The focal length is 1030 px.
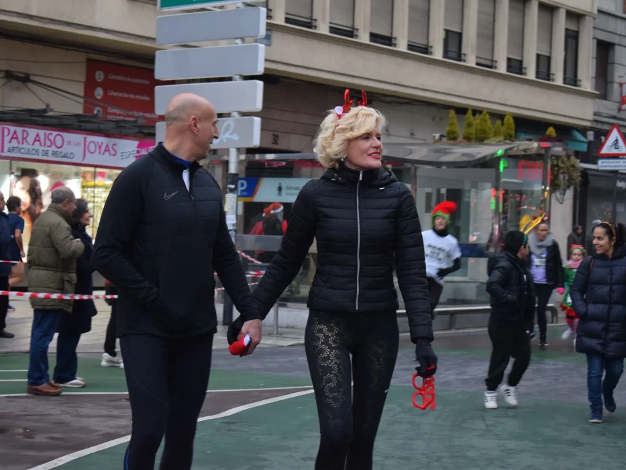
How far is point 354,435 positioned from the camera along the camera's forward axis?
15.4ft

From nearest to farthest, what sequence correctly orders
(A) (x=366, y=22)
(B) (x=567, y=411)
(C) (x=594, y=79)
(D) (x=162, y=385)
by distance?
(D) (x=162, y=385) < (B) (x=567, y=411) < (A) (x=366, y=22) < (C) (x=594, y=79)

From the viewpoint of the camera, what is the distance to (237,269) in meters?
4.70

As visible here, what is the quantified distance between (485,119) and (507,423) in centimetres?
1228

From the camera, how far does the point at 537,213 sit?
1752cm

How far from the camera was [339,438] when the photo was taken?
452 centimetres

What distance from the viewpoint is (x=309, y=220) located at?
15.7ft

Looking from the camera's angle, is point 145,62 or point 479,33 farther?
point 479,33

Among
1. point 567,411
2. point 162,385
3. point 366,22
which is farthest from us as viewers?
point 366,22

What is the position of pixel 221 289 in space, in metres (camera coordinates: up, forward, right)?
(-0.90, 17.18, -1.53)

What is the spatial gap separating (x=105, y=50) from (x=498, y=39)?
12.9 m

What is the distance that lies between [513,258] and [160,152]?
17.8ft

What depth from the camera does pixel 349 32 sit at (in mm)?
25596

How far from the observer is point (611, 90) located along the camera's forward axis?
34.3 m

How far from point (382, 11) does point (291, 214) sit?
22341 mm

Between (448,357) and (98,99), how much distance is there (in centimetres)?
1131

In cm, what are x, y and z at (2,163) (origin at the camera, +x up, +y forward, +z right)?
(136, 1963, -590)

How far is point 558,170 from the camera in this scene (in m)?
20.3

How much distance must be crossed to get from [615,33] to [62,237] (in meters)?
28.9

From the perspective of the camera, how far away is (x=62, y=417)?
26.1 feet

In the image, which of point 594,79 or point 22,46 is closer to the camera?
point 22,46

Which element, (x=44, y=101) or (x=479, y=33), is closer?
(x=44, y=101)

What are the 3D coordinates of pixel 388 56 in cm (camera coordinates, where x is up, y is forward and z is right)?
(450, 2600, 191)
